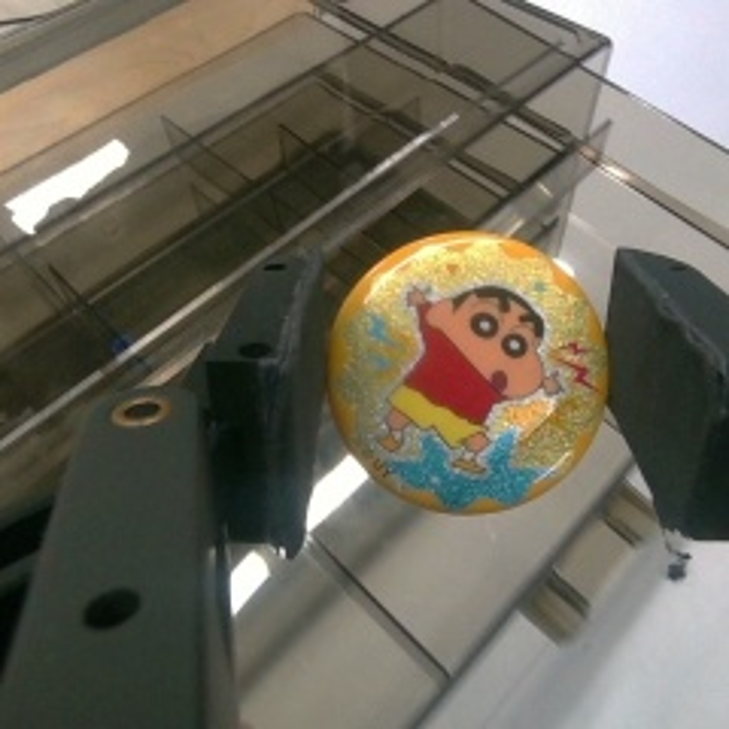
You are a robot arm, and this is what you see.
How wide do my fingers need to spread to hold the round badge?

About 4.2 cm.

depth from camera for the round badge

Maybe 9.5 cm.

